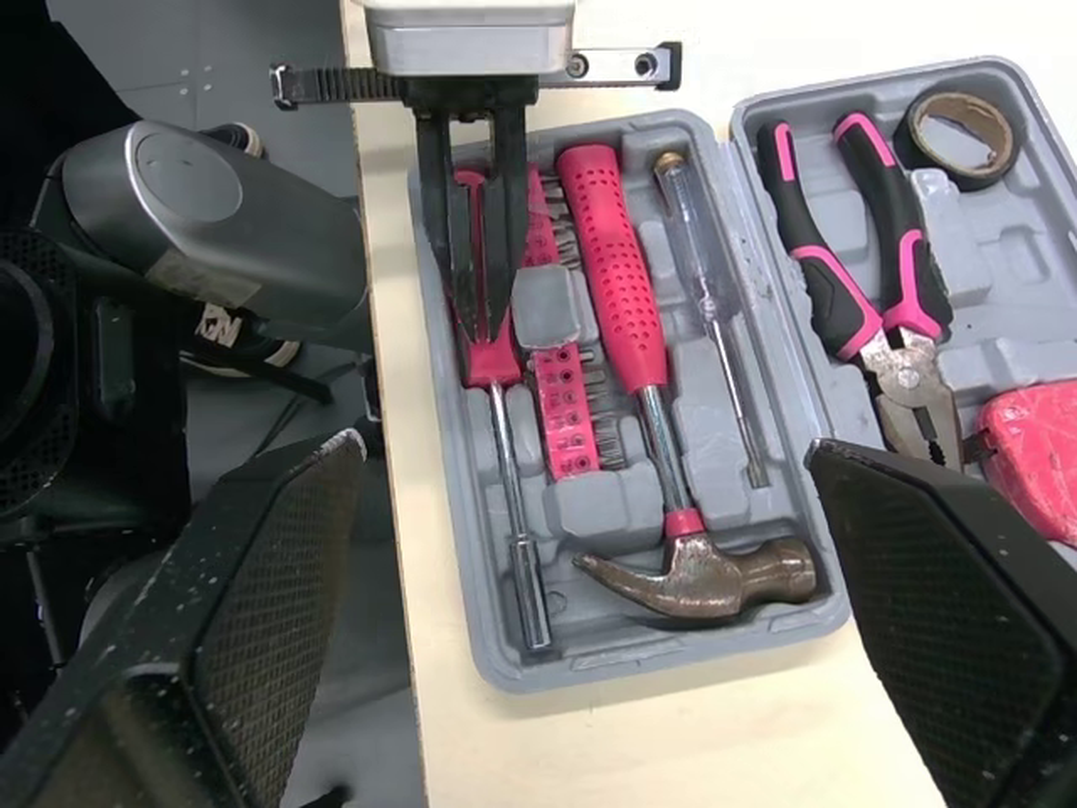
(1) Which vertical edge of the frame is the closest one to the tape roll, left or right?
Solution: right
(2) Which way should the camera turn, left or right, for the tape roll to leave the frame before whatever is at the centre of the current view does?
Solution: left
